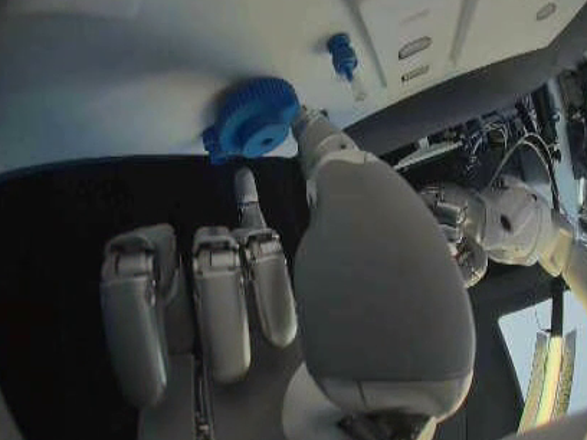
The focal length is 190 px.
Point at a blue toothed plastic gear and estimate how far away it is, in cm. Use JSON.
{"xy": [256, 115], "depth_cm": 11.5}
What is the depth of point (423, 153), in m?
1.25
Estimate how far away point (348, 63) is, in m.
0.09
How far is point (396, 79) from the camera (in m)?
0.14
